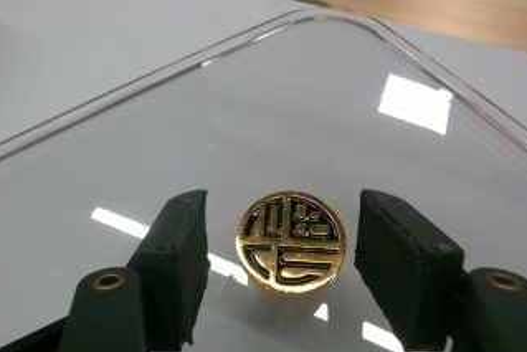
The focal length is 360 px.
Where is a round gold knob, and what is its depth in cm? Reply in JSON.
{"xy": [289, 242], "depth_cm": 11.0}
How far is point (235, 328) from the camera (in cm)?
13.0
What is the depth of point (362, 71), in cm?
19.0
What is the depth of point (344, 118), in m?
0.175
